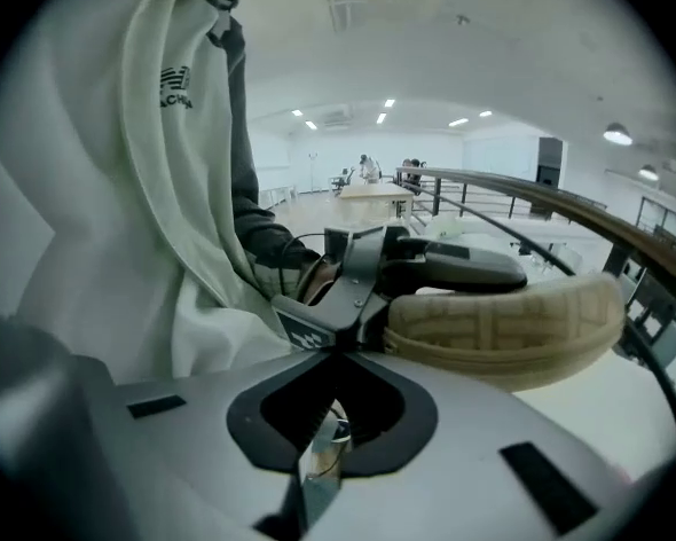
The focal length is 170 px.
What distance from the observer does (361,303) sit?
0.325 ft

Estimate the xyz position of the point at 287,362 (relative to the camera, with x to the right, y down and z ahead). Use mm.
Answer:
(-27, 49, 84)

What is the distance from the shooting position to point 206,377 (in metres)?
0.061

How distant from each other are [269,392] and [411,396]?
2.18 inches

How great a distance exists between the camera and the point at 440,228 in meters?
0.637

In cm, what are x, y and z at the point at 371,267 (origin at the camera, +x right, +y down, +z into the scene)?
(2.1, -0.2, 10.8)

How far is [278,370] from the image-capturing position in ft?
0.246

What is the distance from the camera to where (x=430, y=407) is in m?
0.048

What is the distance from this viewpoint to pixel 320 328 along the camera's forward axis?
0.093 metres

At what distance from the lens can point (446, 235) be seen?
0.643 m

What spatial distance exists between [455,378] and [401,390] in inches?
1.00

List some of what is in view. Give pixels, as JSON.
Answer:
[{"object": "case", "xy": [503, 327]}]

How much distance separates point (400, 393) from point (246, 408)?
58 millimetres

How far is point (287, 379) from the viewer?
6.8 centimetres
